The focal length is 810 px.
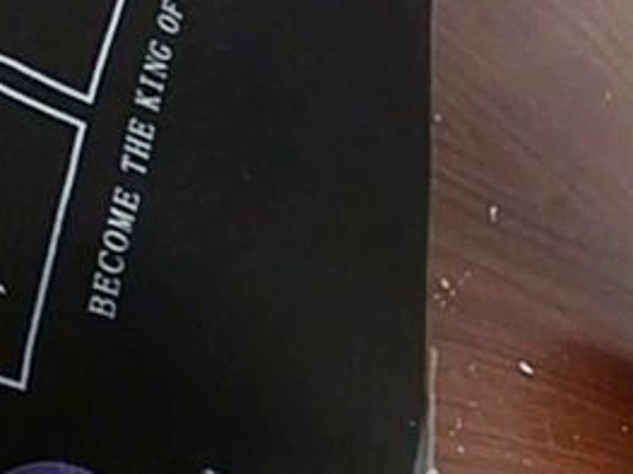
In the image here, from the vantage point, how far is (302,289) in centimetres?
24.1

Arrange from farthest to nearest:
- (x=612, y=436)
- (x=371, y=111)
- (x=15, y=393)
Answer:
1. (x=612, y=436)
2. (x=371, y=111)
3. (x=15, y=393)

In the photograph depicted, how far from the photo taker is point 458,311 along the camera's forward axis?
0.309m

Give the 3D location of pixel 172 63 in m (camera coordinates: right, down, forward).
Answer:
(-0.042, -0.050, 0.230)

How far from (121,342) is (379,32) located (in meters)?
0.168

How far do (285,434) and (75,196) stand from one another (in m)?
0.086

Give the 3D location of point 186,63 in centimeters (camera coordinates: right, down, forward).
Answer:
(-3.8, -5.1, 23.3)

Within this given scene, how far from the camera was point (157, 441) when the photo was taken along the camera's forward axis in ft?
0.635

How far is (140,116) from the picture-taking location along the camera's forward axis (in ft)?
0.711

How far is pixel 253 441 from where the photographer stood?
21.3cm

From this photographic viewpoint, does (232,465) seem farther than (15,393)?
Yes

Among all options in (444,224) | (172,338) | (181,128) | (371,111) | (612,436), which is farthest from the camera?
(612,436)

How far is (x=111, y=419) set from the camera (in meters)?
0.187

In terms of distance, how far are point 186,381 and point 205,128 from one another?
7.4 centimetres

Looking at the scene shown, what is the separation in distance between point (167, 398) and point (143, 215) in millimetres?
48

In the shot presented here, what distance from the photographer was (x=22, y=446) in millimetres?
169

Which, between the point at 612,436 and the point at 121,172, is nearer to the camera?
the point at 121,172

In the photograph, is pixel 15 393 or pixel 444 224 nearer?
pixel 15 393

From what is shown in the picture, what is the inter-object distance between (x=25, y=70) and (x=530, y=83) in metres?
0.284

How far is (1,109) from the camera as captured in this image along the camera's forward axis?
0.188 meters

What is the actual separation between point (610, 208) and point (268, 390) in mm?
295

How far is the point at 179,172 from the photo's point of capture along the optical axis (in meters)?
0.221

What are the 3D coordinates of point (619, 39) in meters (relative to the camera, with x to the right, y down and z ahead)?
(0.214, -0.143, 0.539)
